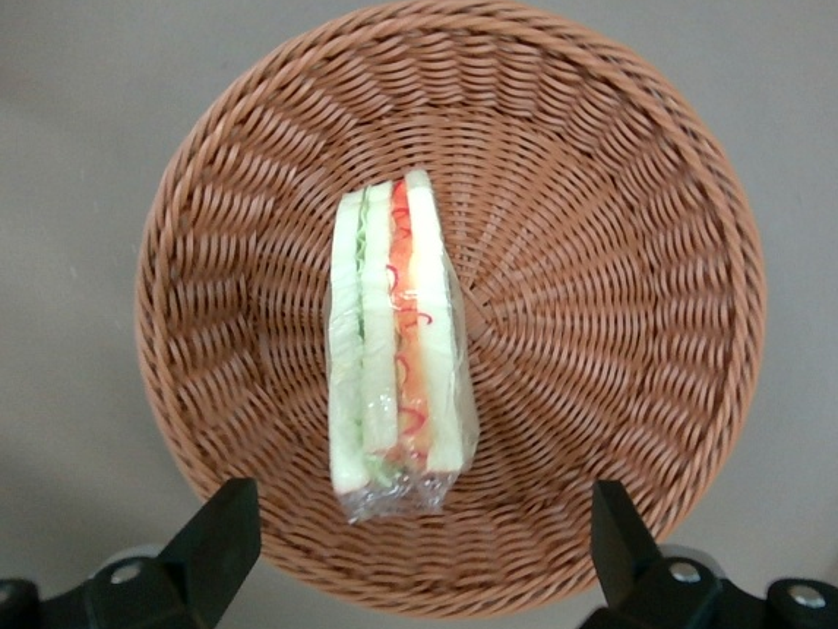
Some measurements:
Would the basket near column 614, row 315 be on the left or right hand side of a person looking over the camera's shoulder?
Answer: Right
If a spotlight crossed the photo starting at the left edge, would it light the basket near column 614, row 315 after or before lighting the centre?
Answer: After
